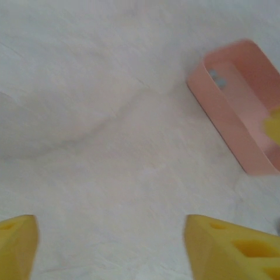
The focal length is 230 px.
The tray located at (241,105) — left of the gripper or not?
No
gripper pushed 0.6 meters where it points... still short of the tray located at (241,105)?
No
